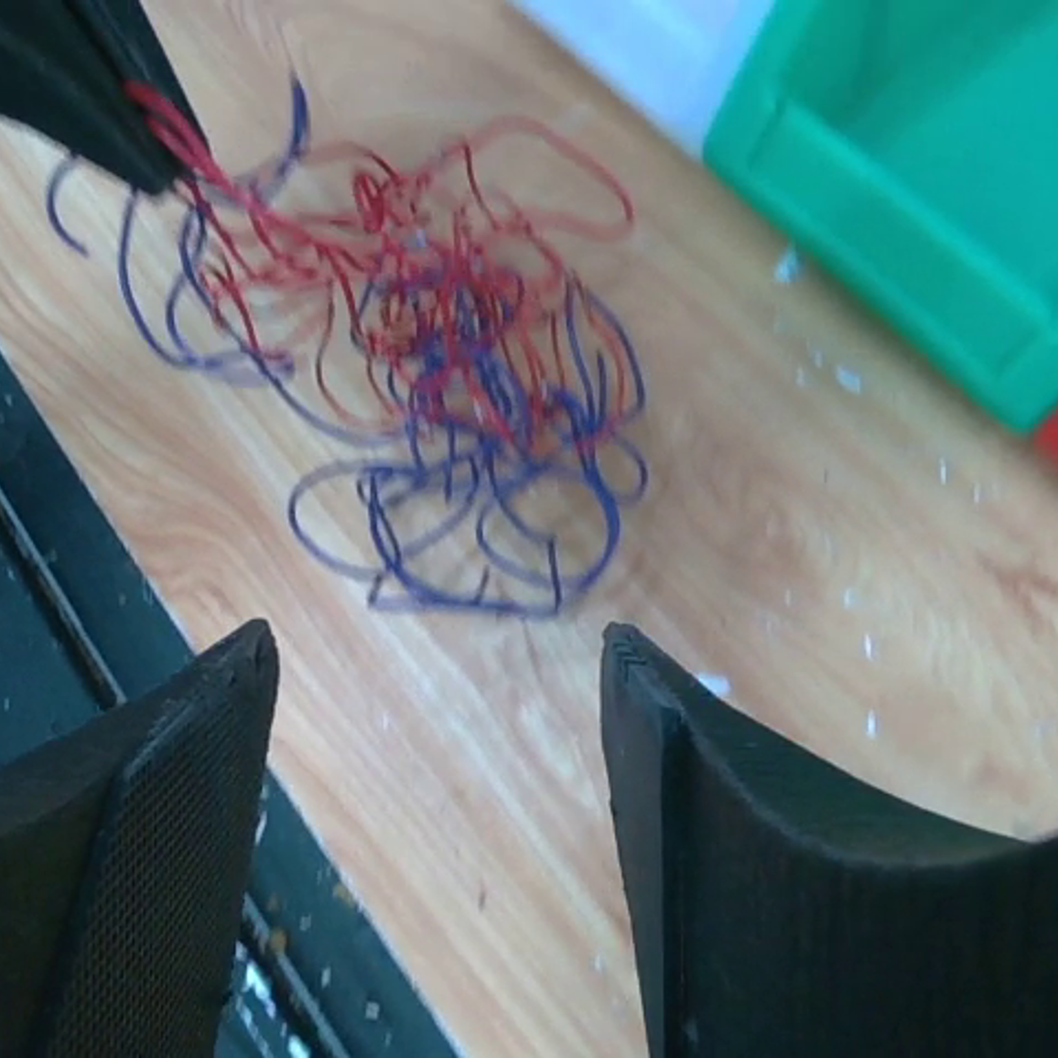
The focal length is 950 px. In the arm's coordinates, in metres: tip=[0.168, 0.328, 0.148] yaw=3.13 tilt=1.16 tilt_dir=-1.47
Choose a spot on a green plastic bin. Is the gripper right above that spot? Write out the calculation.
Green plastic bin: at (1015, 155)
Where the gripper would land: (571, 715)
Offset right in the picture ≈ 0.140 m
Offset up in the picture ≈ 0.162 m
Picture right, in the arm's axes = (cos(yaw), sin(yaw)) = (cos(3.13), sin(3.13)) = (-1.000, 0.012)
Picture up, in the arm's axes = (-sin(yaw), cos(yaw)) = (-0.012, -1.000)
Move = offset right × picture right + offset up × picture up = 0.140 × (-1.000, 0.012) + 0.162 × (-0.012, -1.000) = (-0.142, -0.160) m
Target = tip + move = (0.168, 0.328) + (-0.142, -0.160) = (0.026, 0.168) m
Distance to move = √((-0.142)² + (-0.160)²) = 0.214 m
Lined up (within 0.02 m)? 0.214 ≥ 0.02, so no
